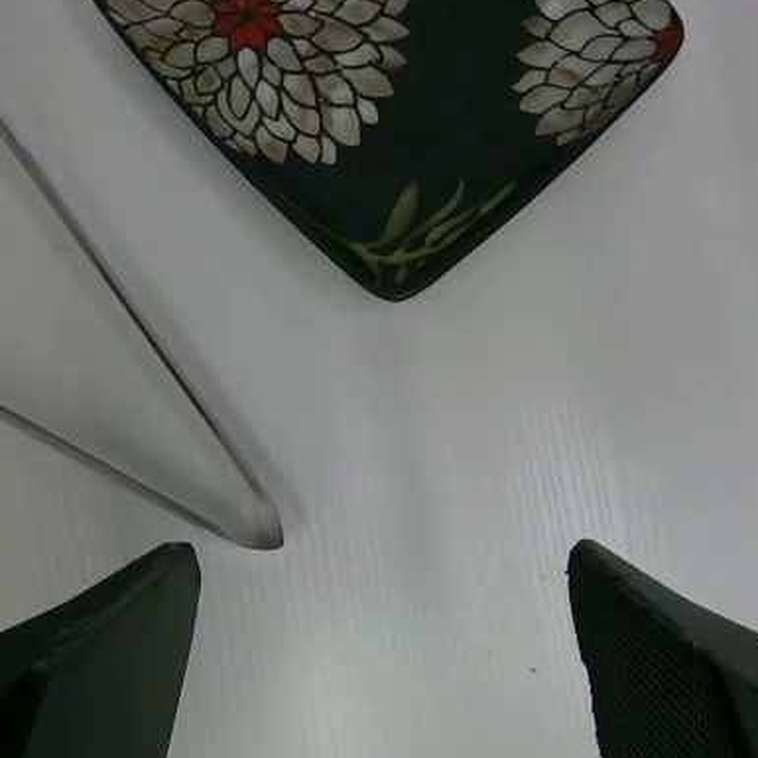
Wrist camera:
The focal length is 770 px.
if the hand moves 0.6 m straight ahead, does it still fall short of the dark floral plate at (398,117)
Answer in JSON.
Answer:
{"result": false}
Is the dark floral plate at (398,117) on the gripper's line, within 0.02 m? Answer in JSON.
Answer:
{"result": false}
